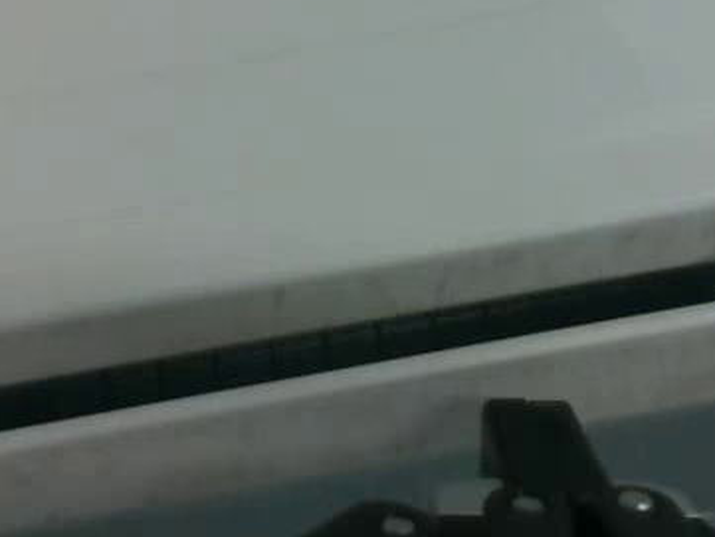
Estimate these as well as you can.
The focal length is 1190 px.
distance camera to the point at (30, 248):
21.3 centimetres
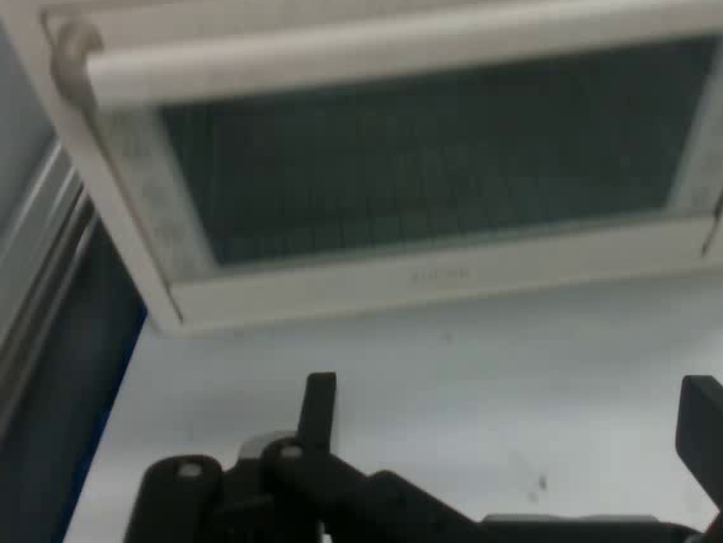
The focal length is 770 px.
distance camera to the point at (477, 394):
53.5 centimetres
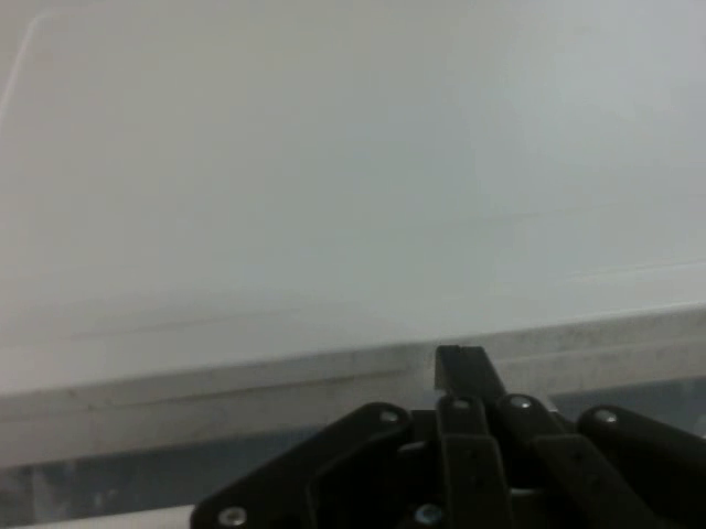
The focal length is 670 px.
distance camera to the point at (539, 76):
30.5 centimetres
